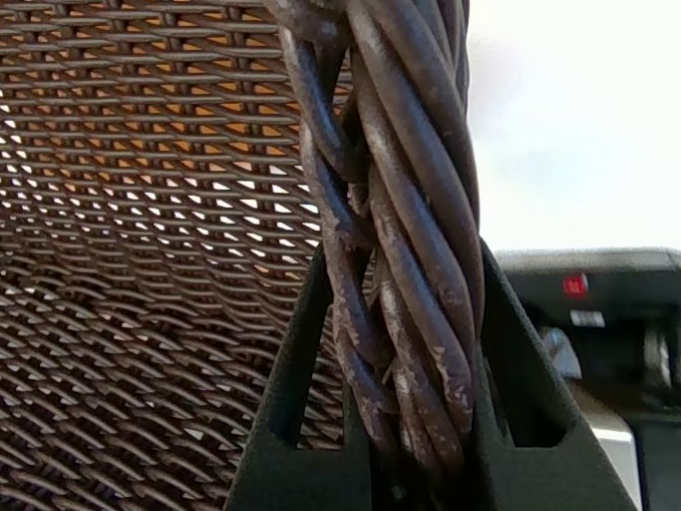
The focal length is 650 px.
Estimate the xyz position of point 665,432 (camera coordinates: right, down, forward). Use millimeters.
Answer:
(180, 98, 355)

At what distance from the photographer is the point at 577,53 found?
13.65 inches

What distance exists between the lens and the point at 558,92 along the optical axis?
0.357m

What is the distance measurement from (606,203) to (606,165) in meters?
0.021

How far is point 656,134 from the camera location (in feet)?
1.106

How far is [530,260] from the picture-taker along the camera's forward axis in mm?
392

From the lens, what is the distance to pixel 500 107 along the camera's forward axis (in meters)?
0.378

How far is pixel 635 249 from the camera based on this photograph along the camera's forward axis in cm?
35.7

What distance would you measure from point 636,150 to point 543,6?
0.092m

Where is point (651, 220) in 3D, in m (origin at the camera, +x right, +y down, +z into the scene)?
(0.168, -0.019, 0.349)

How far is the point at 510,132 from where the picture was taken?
37.9cm

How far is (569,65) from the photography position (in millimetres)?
351

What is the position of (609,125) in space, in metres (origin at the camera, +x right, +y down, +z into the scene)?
(0.144, -0.070, 0.348)

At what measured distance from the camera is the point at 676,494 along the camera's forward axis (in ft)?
1.165

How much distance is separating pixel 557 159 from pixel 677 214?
0.069 meters
